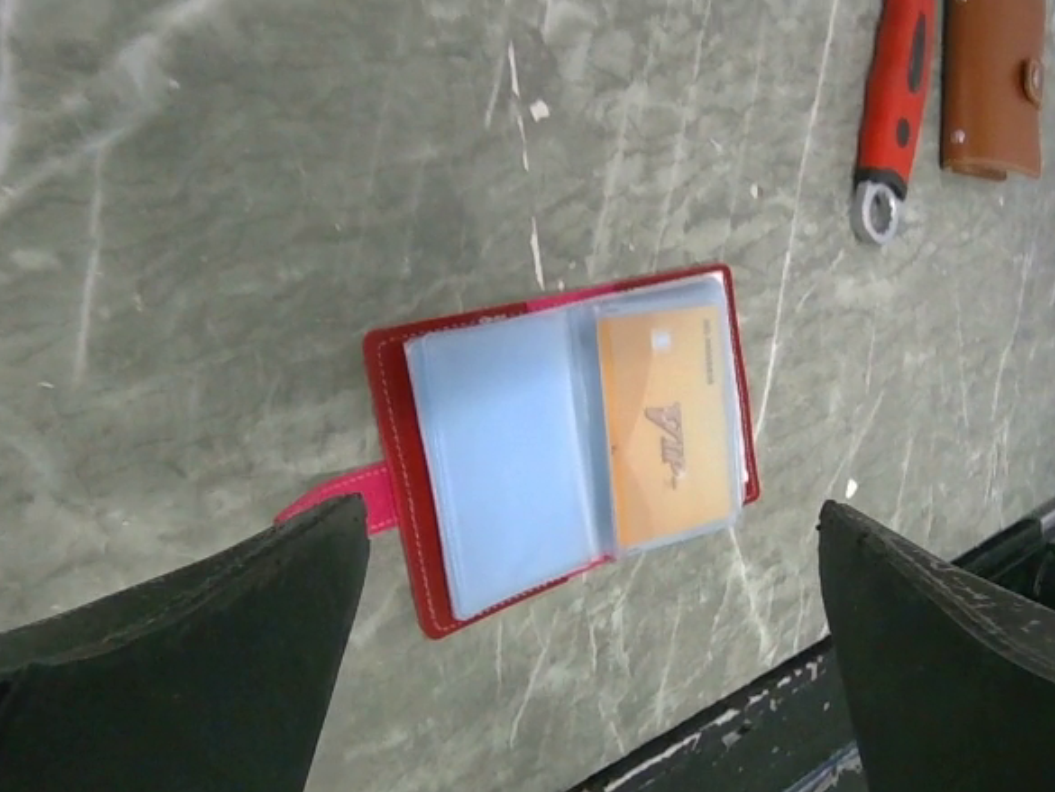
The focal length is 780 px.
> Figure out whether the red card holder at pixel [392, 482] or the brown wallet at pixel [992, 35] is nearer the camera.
the red card holder
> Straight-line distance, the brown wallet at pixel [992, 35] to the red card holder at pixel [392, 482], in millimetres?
394 mm
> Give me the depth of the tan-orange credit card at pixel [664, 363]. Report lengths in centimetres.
29.1 cm
